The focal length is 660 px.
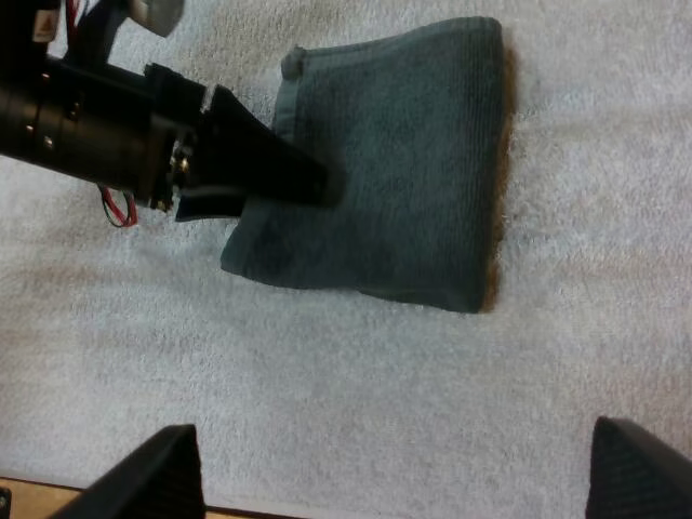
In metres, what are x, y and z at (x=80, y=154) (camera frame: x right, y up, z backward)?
(-0.124, 0.052, -0.301)

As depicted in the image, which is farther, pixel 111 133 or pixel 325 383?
pixel 325 383

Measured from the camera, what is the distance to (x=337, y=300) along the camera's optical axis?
0.39 metres

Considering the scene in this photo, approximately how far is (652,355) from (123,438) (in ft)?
1.14

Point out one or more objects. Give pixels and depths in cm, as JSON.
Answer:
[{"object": "folded towel", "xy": [412, 184], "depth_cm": 36.6}]

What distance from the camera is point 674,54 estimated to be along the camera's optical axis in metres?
0.32

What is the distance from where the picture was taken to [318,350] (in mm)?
394

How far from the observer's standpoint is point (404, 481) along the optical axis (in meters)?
0.35

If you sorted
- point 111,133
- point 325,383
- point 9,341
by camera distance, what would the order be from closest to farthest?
point 111,133 → point 325,383 → point 9,341

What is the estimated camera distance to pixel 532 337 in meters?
0.33

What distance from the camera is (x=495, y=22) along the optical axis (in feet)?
1.16

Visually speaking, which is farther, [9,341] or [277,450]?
[9,341]

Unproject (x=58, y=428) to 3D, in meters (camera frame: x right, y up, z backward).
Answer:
(-0.223, -0.120, -0.502)

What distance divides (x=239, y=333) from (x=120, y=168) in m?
0.15

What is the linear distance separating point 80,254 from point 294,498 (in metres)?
0.27

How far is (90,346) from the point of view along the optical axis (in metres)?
0.50

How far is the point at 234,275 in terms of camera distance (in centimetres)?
43.6

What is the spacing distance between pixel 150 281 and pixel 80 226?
0.320 ft
